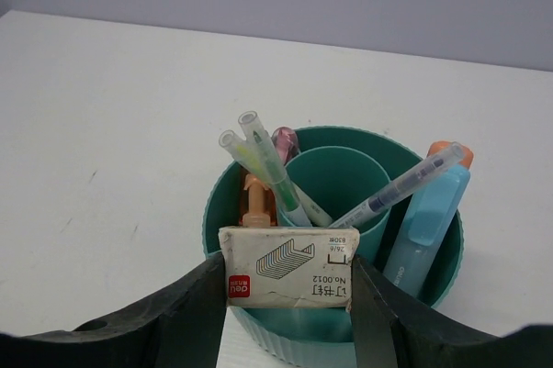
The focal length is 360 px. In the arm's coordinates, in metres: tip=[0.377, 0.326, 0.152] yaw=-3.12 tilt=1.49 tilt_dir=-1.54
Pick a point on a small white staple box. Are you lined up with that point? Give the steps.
Small white staple box: pixel (278, 266)
Spot straight below the gripper: (287, 263)
Gap right in the image ≈ -0.002 m
Gap up in the image ≈ -0.006 m
Image right, in the arm's axes = (cos(yaw), sin(yaw)) = (cos(-3.12), sin(-3.12)) = (-1.000, -0.022)
Image up, in the arm's axes = (-sin(yaw), cos(yaw)) = (0.022, -1.000)
Move = gap right × image right + gap up × image up = -0.002 × (-1.000, -0.022) + (-0.006) × (0.022, -1.000) = (0.002, 0.006) m
Target = tip + move = (0.377, 0.326) + (0.002, 0.006) = (0.379, 0.332) m
Length of the move = √(0.002² + 0.006²) = 0.006 m
Lined up (within 0.02 m)? 0.006 < 0.02, so yes
